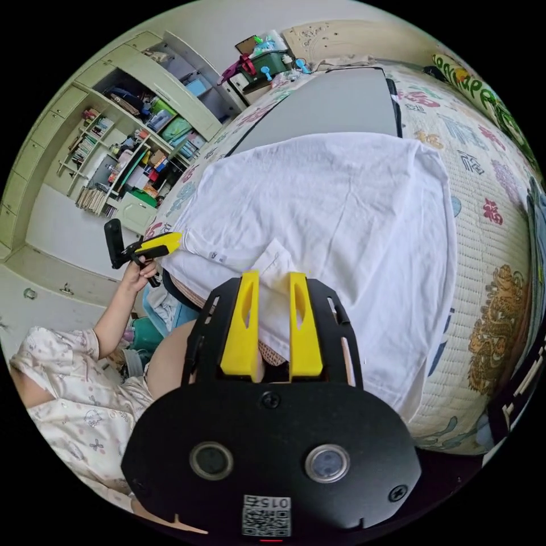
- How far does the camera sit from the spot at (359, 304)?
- 0.257 meters
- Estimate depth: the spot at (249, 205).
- 0.443 meters
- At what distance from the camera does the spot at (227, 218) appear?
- 0.480 meters
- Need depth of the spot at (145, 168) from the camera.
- 2.584 meters
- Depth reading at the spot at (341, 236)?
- 0.295 meters
